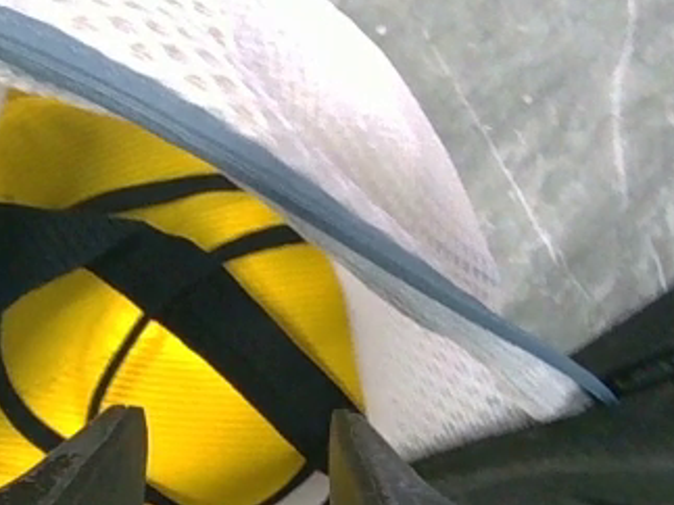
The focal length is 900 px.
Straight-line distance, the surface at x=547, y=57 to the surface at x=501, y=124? About 0.028 m.
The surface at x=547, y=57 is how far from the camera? Approximately 0.299 m.
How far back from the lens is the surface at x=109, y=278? The depth is 0.195 m.
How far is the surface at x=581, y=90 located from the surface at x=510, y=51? Just about 0.031 m.
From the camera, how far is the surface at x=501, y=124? That's 0.293 m.
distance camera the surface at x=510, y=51 0.292 m from the camera.
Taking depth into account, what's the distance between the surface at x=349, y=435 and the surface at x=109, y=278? ~0.088 m
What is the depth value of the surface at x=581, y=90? Roughly 0.306 m from the viewpoint.
